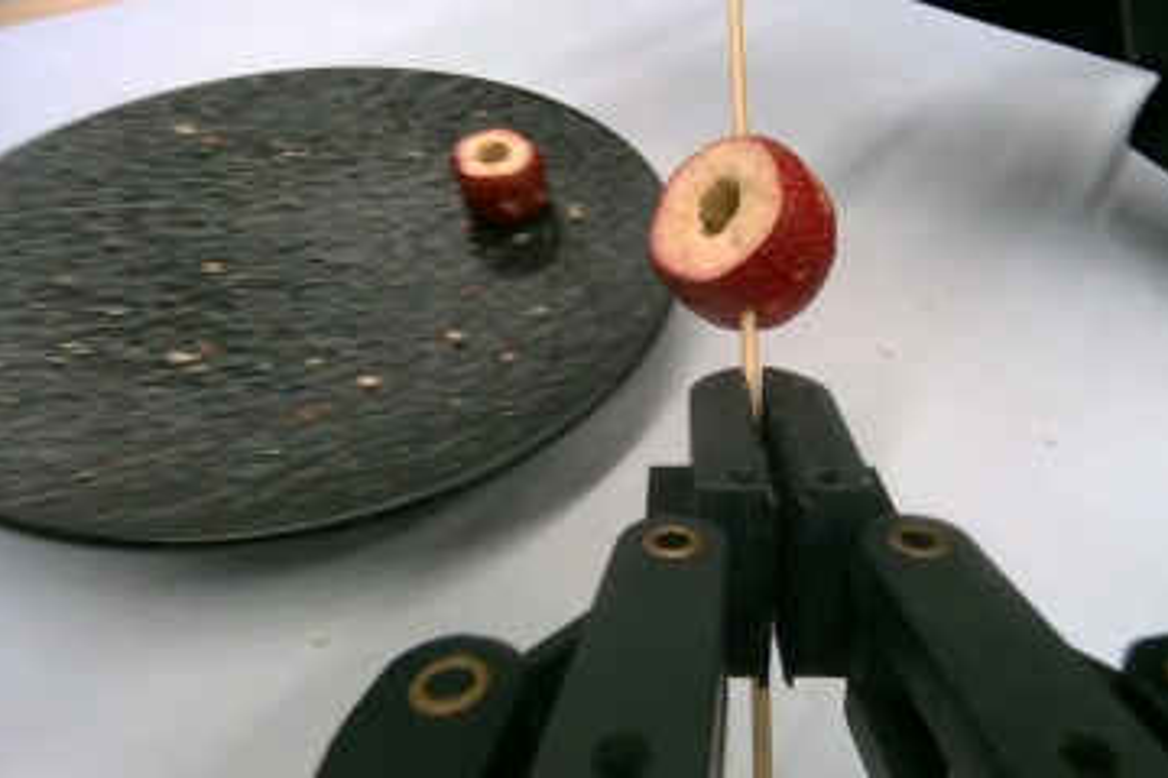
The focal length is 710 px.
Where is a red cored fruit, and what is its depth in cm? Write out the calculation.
Position in the image: (741, 241)
Opposite edges: (672, 176), (817, 291)
Span in pixels = √((817 - 672)² + (291 - 176)²) = 185 px
Physical span ≈ 2.6 cm
Depth = focal length × physical span / span in pixels = 710 × 2.6 / 185 = 10.0 cm
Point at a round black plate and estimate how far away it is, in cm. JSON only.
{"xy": [244, 260], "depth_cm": 21.1}
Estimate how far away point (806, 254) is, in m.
0.093
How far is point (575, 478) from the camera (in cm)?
18.2
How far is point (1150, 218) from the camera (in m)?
0.293
